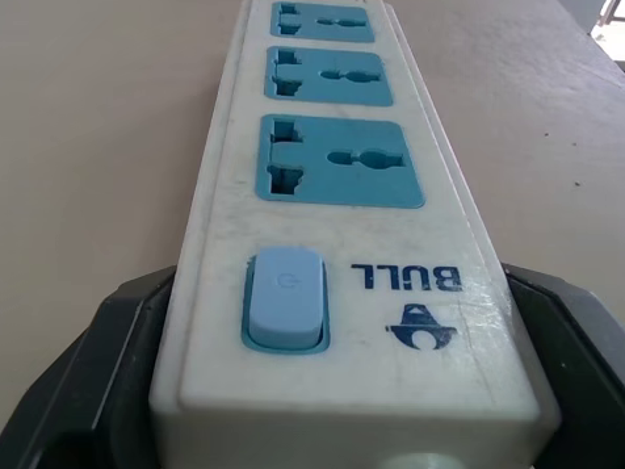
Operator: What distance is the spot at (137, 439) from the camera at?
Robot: roughly 6.6 cm
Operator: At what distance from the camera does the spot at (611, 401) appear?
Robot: roughly 6.4 cm
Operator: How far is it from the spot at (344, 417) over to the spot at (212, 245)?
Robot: roughly 3.7 cm
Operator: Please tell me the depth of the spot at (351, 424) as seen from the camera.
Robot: roughly 6.8 cm
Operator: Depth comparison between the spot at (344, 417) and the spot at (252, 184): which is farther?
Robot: the spot at (252, 184)
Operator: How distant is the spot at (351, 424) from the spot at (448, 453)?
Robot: roughly 1.5 cm
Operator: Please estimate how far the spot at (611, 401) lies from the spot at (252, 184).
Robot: roughly 6.9 cm
